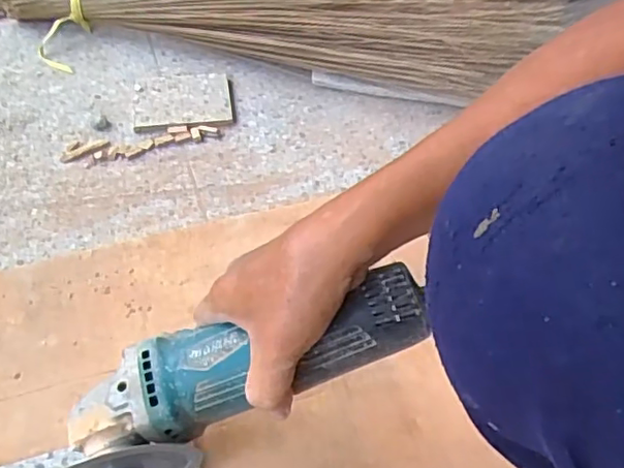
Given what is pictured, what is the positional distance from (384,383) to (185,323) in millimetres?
177

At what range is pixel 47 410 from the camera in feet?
1.540

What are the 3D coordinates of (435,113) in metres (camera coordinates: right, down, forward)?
(0.139, -0.137, 0.709)

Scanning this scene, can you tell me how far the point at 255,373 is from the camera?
0.363 meters

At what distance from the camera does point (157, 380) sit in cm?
38.5

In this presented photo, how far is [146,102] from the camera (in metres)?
0.678

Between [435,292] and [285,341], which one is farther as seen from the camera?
[285,341]

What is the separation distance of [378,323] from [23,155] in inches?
17.59

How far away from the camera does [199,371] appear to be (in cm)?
38.5

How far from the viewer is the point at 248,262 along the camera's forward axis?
381 mm

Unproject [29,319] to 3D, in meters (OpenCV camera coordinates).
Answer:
(-0.242, 0.073, 0.514)

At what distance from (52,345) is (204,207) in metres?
0.197

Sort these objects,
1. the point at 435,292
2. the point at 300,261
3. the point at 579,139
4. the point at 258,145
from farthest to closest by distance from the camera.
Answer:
1. the point at 258,145
2. the point at 300,261
3. the point at 435,292
4. the point at 579,139

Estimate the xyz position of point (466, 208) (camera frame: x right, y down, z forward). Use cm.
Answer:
(4.9, -0.8, 19.8)

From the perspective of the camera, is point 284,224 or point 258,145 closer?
point 284,224

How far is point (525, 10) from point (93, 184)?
1.594 ft

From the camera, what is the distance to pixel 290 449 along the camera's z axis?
1.544 ft

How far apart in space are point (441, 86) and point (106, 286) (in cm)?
41.2

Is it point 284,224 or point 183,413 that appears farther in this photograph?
point 284,224

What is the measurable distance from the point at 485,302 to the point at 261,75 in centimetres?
59.1

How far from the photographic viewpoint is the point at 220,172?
0.642m

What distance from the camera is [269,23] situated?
69.0cm

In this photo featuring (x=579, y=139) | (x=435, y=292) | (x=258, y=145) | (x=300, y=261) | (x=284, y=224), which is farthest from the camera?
(x=258, y=145)
